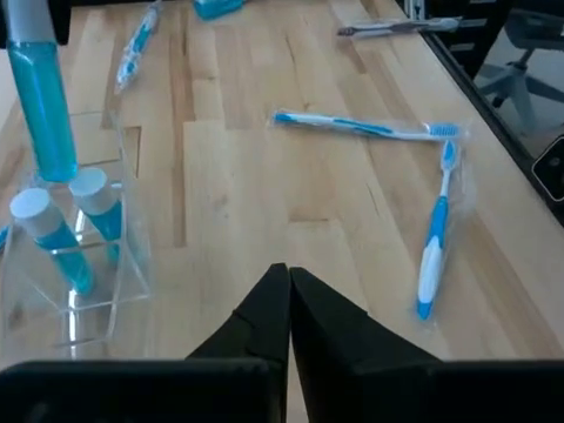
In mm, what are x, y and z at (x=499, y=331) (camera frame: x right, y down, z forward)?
(154, 86, 280)

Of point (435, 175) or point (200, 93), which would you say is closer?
point (435, 175)

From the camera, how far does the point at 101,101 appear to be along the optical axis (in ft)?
1.337

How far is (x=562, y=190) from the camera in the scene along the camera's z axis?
337 mm

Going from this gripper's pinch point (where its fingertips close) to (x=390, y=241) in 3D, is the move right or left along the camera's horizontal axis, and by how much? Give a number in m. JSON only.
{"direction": "right", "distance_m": 0.087}

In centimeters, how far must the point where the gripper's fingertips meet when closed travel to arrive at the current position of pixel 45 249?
18.5

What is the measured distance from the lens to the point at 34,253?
0.291 metres

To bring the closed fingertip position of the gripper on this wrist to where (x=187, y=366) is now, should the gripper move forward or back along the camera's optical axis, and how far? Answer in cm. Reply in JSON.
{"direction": "back", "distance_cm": 7.5}

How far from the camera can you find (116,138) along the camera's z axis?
1.230ft

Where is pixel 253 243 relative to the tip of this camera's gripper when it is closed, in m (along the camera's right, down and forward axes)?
(-0.026, 0.006, 0.201)

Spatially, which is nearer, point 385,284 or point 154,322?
point 154,322

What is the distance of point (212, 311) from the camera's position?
0.899 ft

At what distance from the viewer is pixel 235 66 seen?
1.508 feet

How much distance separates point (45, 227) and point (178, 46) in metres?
0.347

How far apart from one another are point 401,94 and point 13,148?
416mm

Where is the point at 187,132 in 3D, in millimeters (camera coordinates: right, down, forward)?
(-98, -81, 385)

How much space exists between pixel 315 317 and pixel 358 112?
0.375 metres

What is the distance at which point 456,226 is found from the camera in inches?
13.11

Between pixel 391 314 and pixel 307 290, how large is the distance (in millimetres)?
216

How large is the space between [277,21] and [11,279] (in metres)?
0.451

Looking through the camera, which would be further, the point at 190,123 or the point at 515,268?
the point at 190,123

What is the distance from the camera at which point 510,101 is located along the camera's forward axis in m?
1.589

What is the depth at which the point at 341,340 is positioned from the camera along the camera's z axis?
0.214 feet

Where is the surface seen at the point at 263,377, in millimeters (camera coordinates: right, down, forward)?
(-2, 15, 35)

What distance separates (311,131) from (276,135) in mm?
37

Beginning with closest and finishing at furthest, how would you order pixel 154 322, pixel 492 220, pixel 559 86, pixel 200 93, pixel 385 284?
1. pixel 154 322
2. pixel 385 284
3. pixel 492 220
4. pixel 200 93
5. pixel 559 86

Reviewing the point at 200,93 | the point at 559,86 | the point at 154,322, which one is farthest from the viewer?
the point at 559,86
